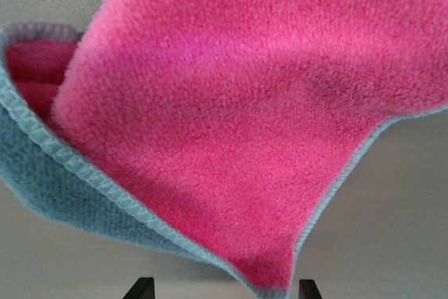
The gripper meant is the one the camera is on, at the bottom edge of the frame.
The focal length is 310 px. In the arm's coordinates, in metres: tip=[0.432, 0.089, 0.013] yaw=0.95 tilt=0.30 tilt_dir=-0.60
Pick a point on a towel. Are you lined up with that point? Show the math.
Towel: pixel (195, 129)
Where the gripper would land: (230, 266)
Error right in the picture ≈ -0.009 m
Error up in the picture ≈ 0.090 m
Picture right, in the arm's axes = (cos(yaw), sin(yaw)) = (cos(0.95), sin(0.95)) = (0.582, 0.813)
Picture up, in the arm's axes = (-sin(yaw), cos(yaw)) = (-0.813, 0.582)
Move = error right × picture right + error up × picture up = -0.009 × (0.582, 0.813) + 0.090 × (-0.813, 0.582) = (-0.078, 0.045) m
Goal = tip + move = (0.432, 0.089) + (-0.078, 0.045) = (0.354, 0.134) m
Length of the move = √((-0.078)² + 0.045²) = 0.090 m
Lined up (within 0.02 m)? 0.090 ≥ 0.02, so no
